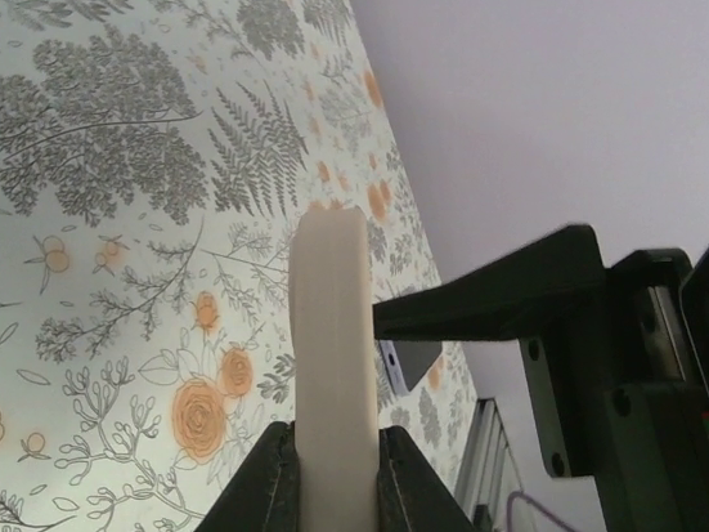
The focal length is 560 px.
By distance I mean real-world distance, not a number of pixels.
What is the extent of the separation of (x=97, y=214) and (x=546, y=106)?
1.984ft

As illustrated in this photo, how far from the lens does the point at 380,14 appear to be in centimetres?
72.5

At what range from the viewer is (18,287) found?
0.202 metres

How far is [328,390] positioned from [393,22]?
0.725 m

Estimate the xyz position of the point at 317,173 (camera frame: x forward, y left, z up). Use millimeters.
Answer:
(470, 32, 78)

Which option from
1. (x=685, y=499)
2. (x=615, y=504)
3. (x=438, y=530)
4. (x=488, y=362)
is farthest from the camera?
(x=488, y=362)

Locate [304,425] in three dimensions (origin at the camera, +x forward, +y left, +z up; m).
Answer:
(0.082, 0.007, -0.023)

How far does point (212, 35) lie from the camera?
1.209 ft

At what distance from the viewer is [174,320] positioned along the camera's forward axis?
274 millimetres

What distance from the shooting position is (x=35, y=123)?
0.734ft

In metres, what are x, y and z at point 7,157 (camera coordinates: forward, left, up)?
(0.209, 0.136, 0.042)

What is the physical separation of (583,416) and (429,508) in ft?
0.468

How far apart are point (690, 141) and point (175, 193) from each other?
627 millimetres

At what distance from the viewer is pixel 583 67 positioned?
0.677 metres

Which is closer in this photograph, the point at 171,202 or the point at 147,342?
the point at 147,342

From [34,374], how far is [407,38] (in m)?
0.651

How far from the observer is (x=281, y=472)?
0.239 ft

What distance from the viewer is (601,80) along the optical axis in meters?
0.676

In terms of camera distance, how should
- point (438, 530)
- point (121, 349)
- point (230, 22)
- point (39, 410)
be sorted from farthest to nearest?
point (230, 22), point (121, 349), point (39, 410), point (438, 530)

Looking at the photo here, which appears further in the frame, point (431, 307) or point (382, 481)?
point (431, 307)

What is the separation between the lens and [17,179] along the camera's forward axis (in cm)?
21.1

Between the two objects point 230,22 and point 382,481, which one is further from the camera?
point 230,22

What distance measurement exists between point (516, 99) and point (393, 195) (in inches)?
8.51
